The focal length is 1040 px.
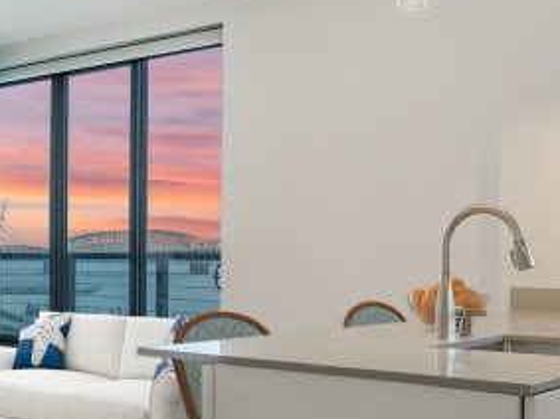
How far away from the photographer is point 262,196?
17.3ft

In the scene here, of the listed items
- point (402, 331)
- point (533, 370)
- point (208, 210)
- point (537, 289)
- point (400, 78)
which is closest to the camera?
point (533, 370)

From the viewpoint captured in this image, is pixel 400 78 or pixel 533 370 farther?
pixel 400 78

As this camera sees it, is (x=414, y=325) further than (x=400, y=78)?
No

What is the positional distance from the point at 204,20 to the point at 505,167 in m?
2.05

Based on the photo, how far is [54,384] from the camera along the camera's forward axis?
16.1ft

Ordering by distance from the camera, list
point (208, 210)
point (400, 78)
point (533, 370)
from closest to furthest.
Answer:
point (533, 370) < point (400, 78) < point (208, 210)

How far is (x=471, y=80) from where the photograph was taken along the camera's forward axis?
4.58 meters

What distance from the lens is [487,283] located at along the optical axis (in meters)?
4.47

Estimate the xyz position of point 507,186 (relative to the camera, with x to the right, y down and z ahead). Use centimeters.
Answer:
(90, -9, 416)

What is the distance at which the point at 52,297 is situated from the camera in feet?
21.0

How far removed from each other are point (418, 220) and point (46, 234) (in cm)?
274

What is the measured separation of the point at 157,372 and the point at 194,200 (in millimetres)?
1500

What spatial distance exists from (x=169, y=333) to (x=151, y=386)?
0.42 meters

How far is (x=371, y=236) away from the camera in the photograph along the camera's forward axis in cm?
484

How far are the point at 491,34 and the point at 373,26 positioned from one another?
0.61 m

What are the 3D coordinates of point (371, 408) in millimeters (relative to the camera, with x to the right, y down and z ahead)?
(164, 362, 1877)

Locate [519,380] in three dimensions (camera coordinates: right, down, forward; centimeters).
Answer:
(39, 28, 171)

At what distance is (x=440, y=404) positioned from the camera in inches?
70.6

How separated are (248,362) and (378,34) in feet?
10.2

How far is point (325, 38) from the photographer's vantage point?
5.05 m

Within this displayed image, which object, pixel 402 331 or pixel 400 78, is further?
pixel 400 78

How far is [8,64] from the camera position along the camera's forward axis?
6.53 m
